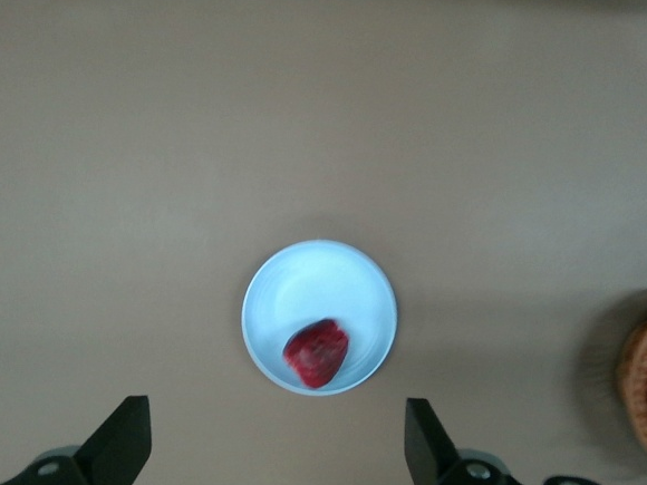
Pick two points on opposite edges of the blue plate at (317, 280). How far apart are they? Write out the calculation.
Actual span: about 20.0 cm
Opposite edges: (242, 317), (396, 317)
Span in the image = 396 - 242 = 154 px
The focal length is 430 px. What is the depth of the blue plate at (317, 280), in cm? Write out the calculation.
Distance from the camera = focal length * actual span / span in the image = 430 * 20.0 / 154 = 55.8 cm
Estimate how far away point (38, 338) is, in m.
0.600
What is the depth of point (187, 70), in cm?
59.2
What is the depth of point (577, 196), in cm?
57.2
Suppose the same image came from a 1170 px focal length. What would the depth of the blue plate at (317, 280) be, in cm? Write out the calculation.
Distance from the camera = focal length * actual span / span in the image = 1170 * 20.0 / 154 = 151.9 cm
